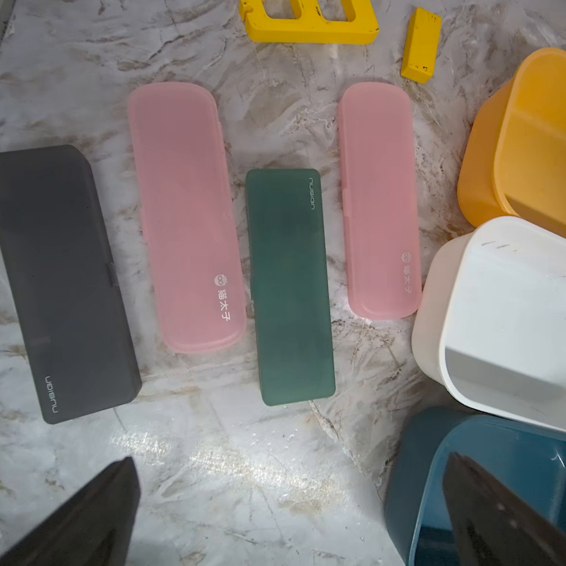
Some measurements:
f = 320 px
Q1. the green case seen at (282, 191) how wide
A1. 69 millimeters

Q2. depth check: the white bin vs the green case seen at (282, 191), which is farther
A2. The white bin

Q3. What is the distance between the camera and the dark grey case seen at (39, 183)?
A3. 241 millimeters

